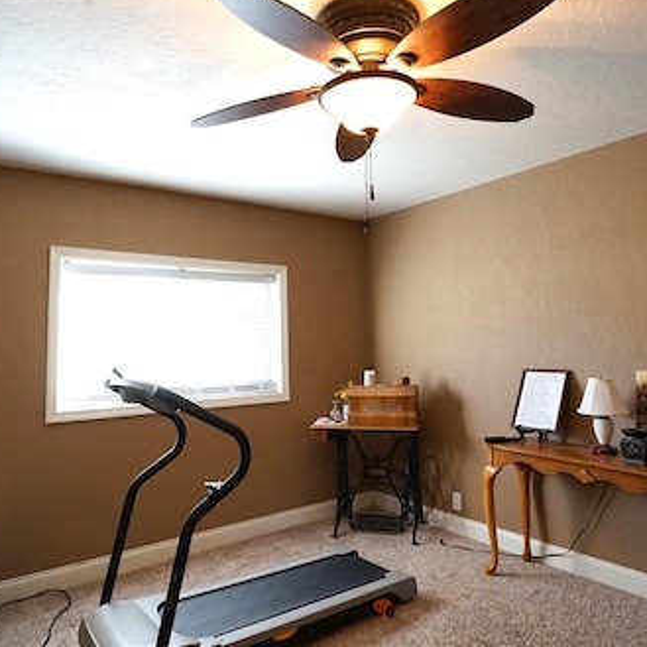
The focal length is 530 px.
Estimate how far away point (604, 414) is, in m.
2.768
